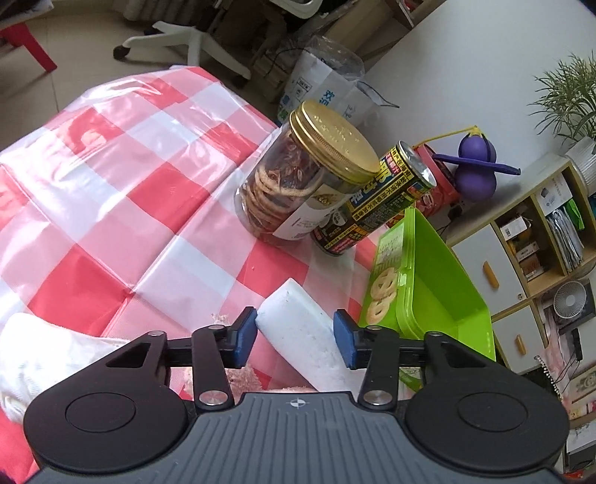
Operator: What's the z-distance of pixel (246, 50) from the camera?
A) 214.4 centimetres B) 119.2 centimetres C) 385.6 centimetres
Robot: B)
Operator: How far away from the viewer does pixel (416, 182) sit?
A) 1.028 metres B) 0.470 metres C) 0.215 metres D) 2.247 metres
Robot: C)
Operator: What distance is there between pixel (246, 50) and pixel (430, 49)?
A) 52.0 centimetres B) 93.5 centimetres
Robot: B)
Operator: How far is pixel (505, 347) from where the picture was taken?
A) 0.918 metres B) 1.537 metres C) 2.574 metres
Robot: A)
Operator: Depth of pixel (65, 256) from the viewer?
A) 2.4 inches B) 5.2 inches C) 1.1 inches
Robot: B)
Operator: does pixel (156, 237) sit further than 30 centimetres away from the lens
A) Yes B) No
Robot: B)
